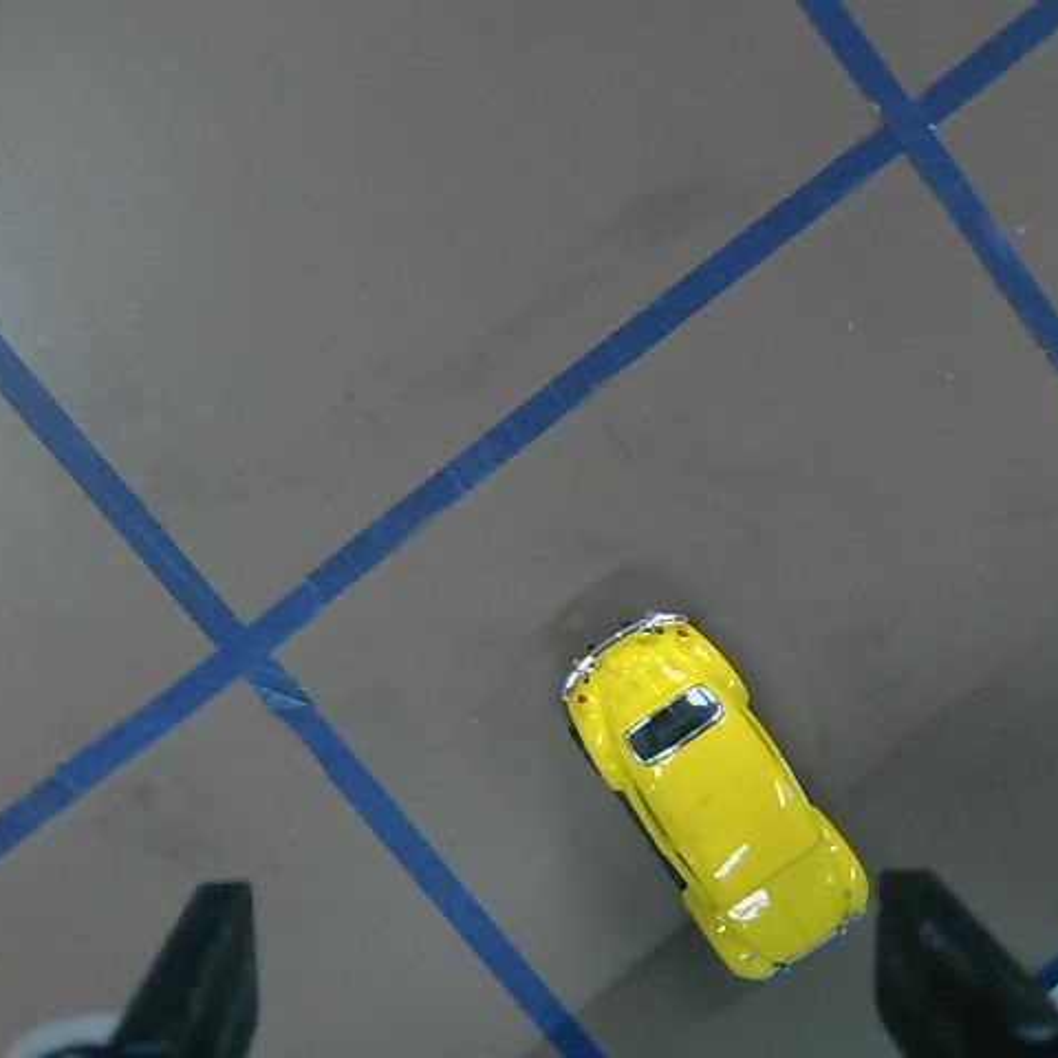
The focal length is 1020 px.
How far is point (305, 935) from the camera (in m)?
0.30
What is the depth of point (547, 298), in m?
0.29
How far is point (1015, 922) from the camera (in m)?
0.32
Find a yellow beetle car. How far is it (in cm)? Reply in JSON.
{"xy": [774, 882], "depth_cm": 27.5}
